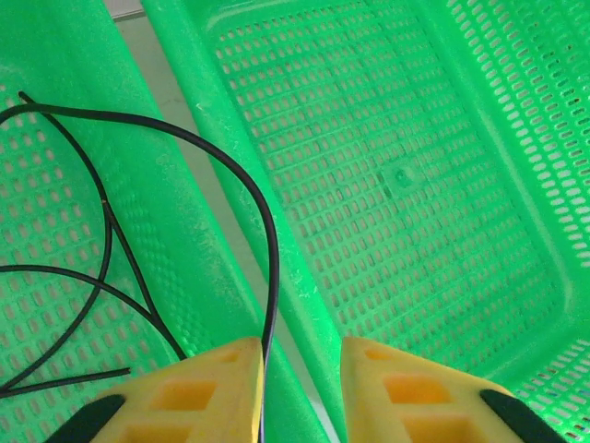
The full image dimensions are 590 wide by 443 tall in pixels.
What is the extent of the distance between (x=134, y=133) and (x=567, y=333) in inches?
12.25

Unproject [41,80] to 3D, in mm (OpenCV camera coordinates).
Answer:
(-137, -76, 194)

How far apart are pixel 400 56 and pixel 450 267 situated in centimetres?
16.1

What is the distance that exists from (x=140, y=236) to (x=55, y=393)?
0.298 feet

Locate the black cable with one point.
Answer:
(273, 250)

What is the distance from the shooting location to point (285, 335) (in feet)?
0.407

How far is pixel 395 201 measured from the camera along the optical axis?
0.251m

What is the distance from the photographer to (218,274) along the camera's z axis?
11.8cm

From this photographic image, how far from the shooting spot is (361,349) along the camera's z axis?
82 mm

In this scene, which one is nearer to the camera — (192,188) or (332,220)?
(192,188)

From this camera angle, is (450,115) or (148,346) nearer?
(148,346)

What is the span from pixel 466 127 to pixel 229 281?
0.241 metres

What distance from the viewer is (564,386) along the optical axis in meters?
0.227

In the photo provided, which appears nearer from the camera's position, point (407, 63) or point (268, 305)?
point (268, 305)

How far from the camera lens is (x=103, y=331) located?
0.186 metres

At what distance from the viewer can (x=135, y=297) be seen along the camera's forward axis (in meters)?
0.190

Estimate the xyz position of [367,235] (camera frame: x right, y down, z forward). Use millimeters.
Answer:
(47, 10, 240)

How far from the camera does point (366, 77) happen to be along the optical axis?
0.263 m
